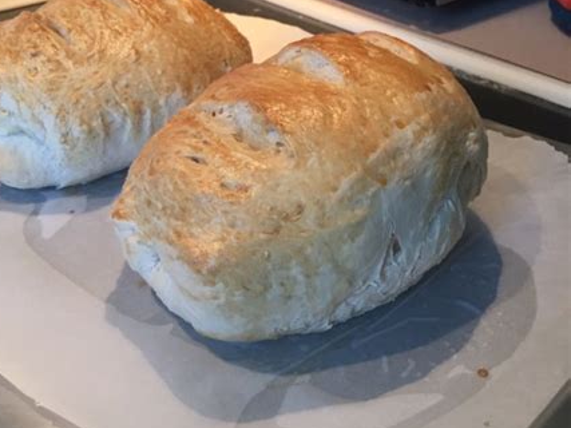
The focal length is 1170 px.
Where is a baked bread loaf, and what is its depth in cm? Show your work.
Location: (302, 186)
Opposite edges: (137, 269), (474, 106)
Size in pixels = sqrt((474 - 137)^2 + (269 - 106)^2) = 374 px
Actual size: about 19.5 cm
Depth = focal length * actual size / size in pixels = 1170 * 19.5 / 374 = 61.0 cm
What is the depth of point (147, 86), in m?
0.73
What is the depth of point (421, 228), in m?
0.64
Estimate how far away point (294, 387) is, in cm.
61.4
